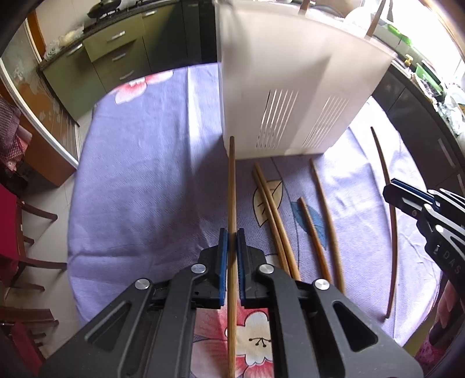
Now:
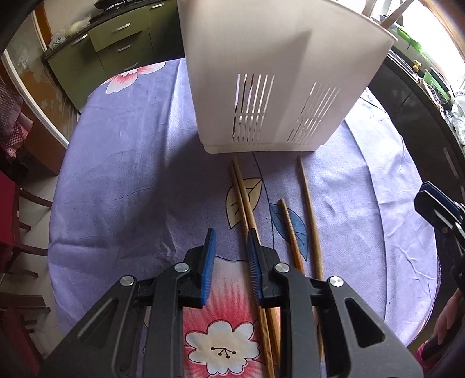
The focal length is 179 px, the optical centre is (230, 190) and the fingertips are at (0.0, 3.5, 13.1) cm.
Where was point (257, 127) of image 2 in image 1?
[279, 135]
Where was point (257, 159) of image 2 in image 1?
[275, 163]
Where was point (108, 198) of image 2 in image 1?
[135, 207]
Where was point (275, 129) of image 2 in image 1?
[292, 137]
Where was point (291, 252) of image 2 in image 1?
[312, 243]
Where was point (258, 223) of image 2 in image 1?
[283, 220]
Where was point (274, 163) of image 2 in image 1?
[291, 166]
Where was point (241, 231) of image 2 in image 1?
[269, 228]
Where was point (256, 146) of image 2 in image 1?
[275, 151]
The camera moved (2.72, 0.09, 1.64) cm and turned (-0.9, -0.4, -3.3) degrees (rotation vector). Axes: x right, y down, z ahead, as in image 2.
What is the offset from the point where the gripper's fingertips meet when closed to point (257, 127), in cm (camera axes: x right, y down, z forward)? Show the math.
Same point in image 1: (279, 135)
Lens distortion: small
Without the rotation = (279, 135) rotated by (0.9, 0.4, 3.3) degrees = (284, 135)
Shift in x = 284 − 257 = 27 px
Pixels from centre = 284 − 230 = 54 px
Depth = (focal length × move right − pixels from centre × move ahead) ÷ shift = (179 × 2.72 − 54 × 1.64) ÷ 27 = (486.88 − 88.56) ÷ 27 = 398.32 ÷ 27 = 14.8 cm
Right of the camera ≈ 2.3 cm
Down from the camera ≈ -5.5 cm
Offset = (right, down, depth) − fingertips = (2.3, -5.5, 14.8) − (0.0, 3.5, 13.1) = (2.3, -9.0, 1.7) cm
Is that point where the fingertips would close? no
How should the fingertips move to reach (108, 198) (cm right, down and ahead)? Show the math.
Same point in image 1: (135, 207)
Lens distortion: too large to triangulate
Depth by eye ≈ 15.9 cm
Right of the camera ≈ -13.0 cm
Down from the camera ≈ 0.9 cm
Offset = (right, down, depth) − fingertips = (-13.0, 0.9, 15.9) − (0.0, 3.5, 13.1) = (-13.0, -2.6, 2.8) cm
Is that point where the fingertips would close? no
